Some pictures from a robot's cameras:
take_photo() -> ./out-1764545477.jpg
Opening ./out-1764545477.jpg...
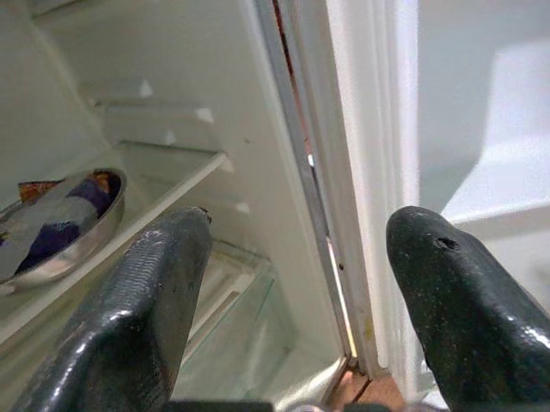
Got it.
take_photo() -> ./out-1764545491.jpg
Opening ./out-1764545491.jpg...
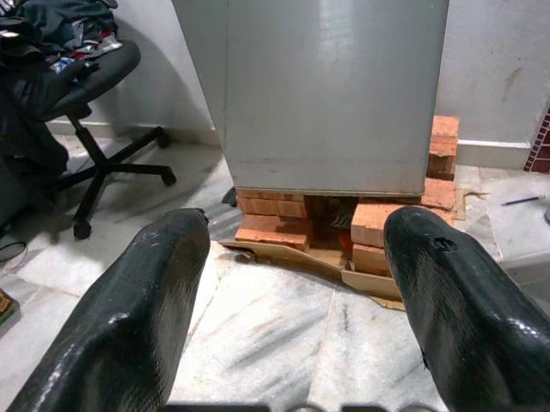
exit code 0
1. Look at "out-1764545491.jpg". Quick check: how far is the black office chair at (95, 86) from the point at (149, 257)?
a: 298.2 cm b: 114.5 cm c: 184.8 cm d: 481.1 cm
b
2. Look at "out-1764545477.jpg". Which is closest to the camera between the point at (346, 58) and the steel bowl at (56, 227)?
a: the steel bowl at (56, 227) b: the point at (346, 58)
b
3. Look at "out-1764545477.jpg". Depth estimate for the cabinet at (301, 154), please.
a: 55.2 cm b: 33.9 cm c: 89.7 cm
b
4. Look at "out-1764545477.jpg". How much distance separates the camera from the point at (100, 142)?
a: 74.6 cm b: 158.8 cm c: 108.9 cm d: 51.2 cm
d
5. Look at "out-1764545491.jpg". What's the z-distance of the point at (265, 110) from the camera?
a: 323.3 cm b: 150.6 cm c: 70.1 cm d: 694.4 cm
c
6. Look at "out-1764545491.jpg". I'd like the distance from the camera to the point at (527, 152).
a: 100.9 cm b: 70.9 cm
a
